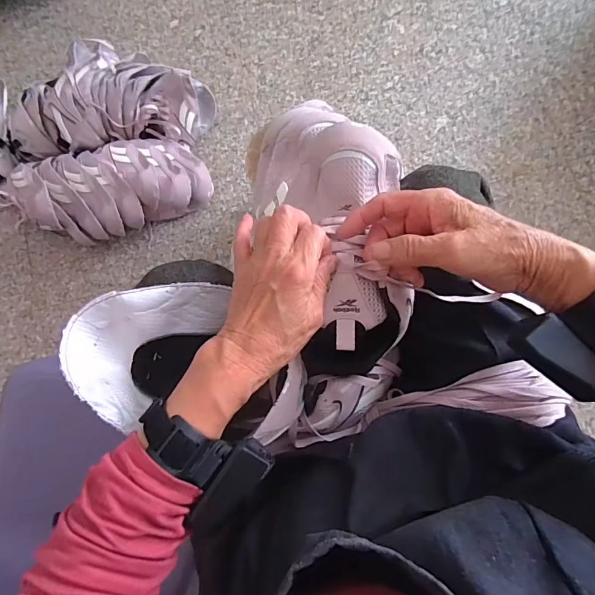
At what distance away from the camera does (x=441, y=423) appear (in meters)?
0.370

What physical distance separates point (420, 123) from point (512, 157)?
20.3 cm

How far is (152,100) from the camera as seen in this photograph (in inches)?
32.52

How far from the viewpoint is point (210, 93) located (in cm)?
90.4

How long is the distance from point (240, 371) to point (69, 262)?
79.7 cm

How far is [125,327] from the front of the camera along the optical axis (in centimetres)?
37.9

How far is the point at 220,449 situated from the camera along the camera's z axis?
0.303 meters

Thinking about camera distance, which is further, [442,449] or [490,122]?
[490,122]

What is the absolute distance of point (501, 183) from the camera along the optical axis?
0.874 meters

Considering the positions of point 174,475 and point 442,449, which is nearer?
point 174,475

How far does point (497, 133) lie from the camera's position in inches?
34.68

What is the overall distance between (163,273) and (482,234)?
1.023 ft

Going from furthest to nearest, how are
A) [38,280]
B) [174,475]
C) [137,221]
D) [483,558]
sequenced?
[38,280] → [137,221] → [174,475] → [483,558]

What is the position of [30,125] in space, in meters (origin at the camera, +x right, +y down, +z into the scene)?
(-0.561, -0.360, 0.815)

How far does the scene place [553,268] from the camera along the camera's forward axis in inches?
11.25

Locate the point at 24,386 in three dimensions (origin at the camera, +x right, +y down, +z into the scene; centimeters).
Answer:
(-41.5, 13.5, 59.2)

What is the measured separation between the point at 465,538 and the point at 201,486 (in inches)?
7.08

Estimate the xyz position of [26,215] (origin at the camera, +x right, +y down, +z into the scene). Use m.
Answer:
(-0.574, -0.174, 0.823)

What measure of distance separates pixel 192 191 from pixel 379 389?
59.9 cm

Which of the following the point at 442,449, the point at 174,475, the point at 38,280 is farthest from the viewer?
the point at 38,280

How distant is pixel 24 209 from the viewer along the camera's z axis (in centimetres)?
81.7

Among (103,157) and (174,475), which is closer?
(174,475)

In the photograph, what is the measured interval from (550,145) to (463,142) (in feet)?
0.564
